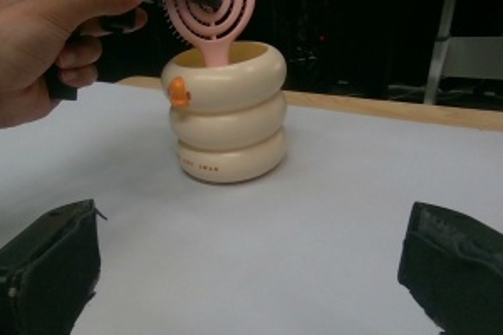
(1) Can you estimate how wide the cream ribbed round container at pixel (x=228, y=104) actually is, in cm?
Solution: 9.6
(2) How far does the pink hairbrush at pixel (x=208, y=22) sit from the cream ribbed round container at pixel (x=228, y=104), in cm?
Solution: 6.2
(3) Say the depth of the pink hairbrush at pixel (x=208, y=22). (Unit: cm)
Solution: 26.8
